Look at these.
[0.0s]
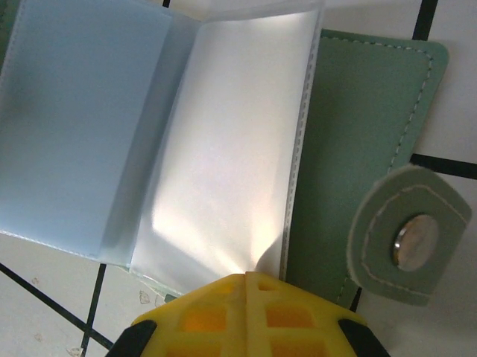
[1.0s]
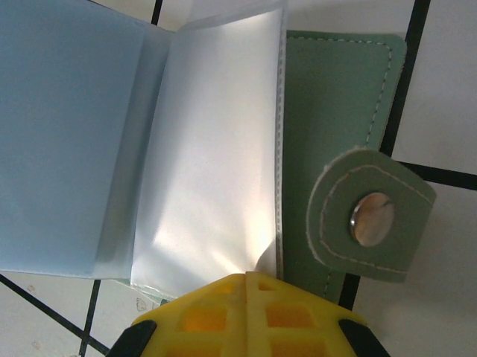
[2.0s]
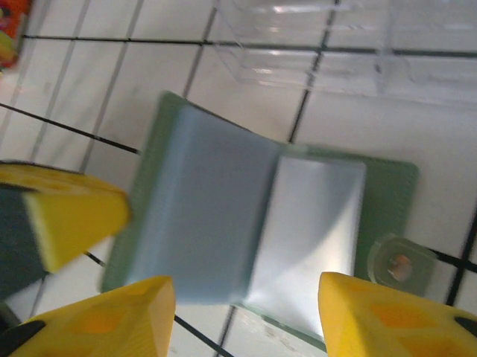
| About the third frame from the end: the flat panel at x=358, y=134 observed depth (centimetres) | 8.7 |
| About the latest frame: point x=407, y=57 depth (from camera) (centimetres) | 15.7 |
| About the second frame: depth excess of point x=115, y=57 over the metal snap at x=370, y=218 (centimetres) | 3.0 |
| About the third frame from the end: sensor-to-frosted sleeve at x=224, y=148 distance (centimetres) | 9.2 |
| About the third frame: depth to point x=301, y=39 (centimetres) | 19.1 |
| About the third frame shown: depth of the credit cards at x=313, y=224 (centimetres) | 16.0 |
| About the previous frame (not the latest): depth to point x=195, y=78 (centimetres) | 9.7 |
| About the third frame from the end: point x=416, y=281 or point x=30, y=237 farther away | point x=30, y=237 |
